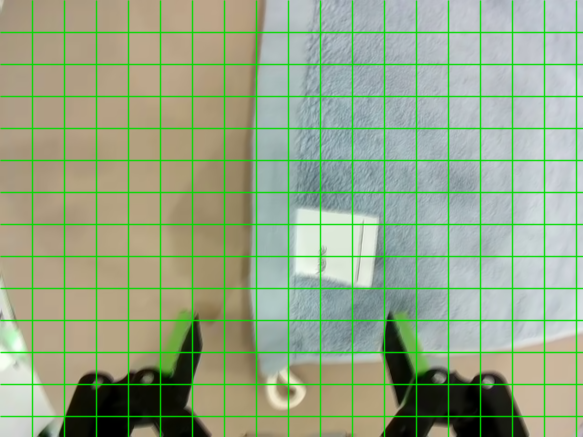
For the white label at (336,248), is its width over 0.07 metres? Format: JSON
{"value": false}
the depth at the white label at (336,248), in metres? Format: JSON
{"value_m": 0.139}
